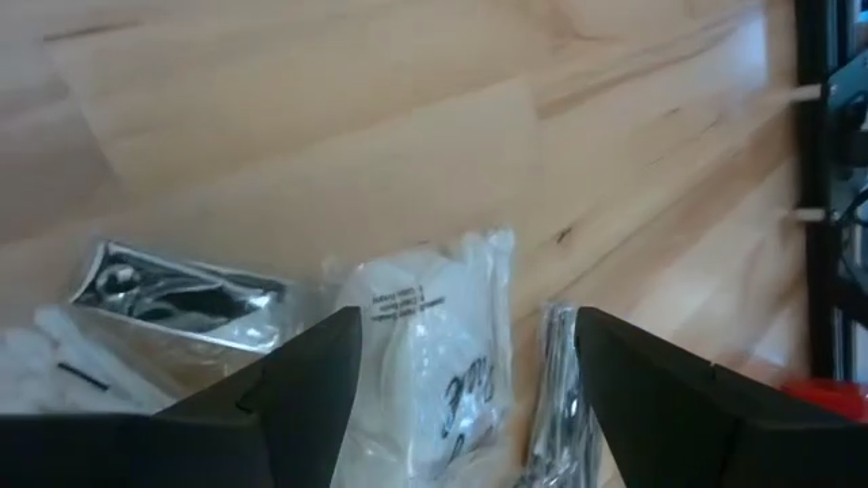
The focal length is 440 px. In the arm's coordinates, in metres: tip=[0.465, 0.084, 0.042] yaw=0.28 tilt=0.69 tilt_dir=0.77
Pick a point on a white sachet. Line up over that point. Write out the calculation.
White sachet: pixel (434, 353)
Where the gripper would land: (431, 312)
Gap right in the image ≈ 0.001 m
Gap up in the image ≈ -0.012 m
Image right, in the arm's axes = (cos(yaw), sin(yaw)) = (cos(0.28), sin(0.28)) = (0.961, 0.276)
Image up, in the arm's axes = (-sin(yaw), cos(yaw)) = (-0.276, 0.961)
Move = gap right × image right + gap up × image up = 0.001 × (0.961, 0.276) + (-0.012) × (-0.276, 0.961) = (0.004, -0.011) m
Target = tip + move = (0.465, 0.084) + (0.004, -0.011) = (0.469, 0.073) m
Length of the move = √(0.004² + (-0.011)²) = 0.012 m
Lined up already (within 0.02 m)? 0.012 < 0.02, so yes
